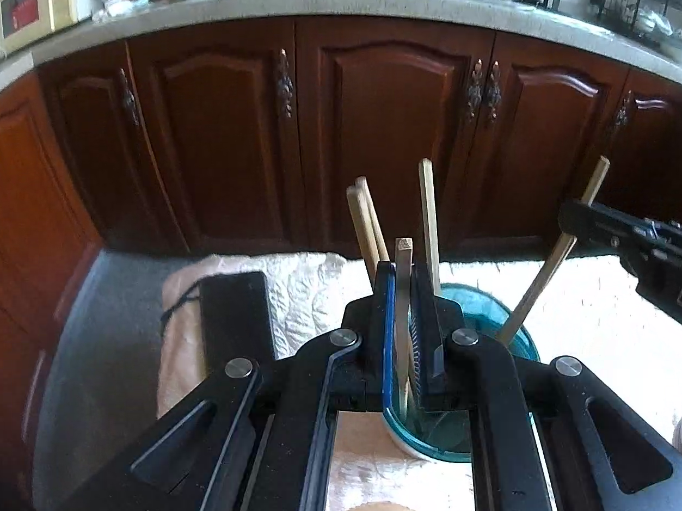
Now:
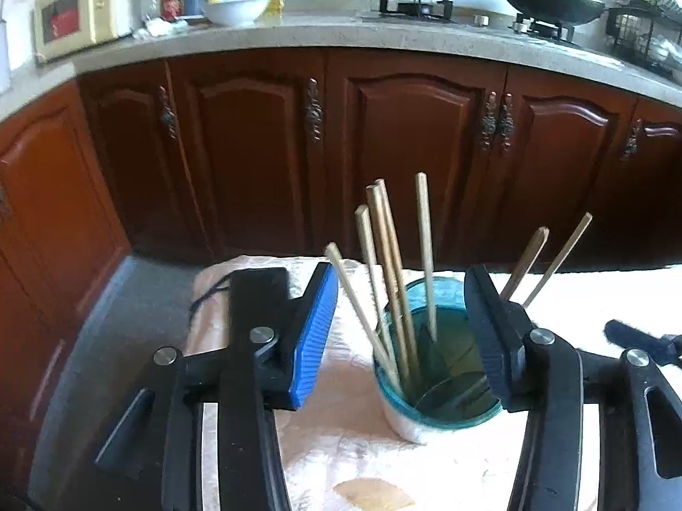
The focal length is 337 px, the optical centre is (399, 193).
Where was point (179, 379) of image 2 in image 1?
on the gripper
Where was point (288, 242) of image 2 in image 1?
[265, 230]
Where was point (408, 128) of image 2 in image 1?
[388, 100]
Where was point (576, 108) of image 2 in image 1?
[565, 78]
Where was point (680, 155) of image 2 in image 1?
[669, 128]
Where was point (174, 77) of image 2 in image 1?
[134, 58]
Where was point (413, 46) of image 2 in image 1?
[394, 12]
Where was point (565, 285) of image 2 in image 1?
[572, 273]
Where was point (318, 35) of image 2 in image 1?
[288, 3]
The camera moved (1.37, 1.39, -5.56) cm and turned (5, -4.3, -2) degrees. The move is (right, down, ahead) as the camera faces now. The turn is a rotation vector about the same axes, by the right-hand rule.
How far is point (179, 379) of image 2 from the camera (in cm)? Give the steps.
In image 1: it moves with the camera, so can't triangulate
Depth by eye ≈ 6.2 cm
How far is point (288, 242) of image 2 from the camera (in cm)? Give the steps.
In image 1: (265, 230)
Lens distortion: too large to triangulate
Depth by eye ≈ 95.2 cm
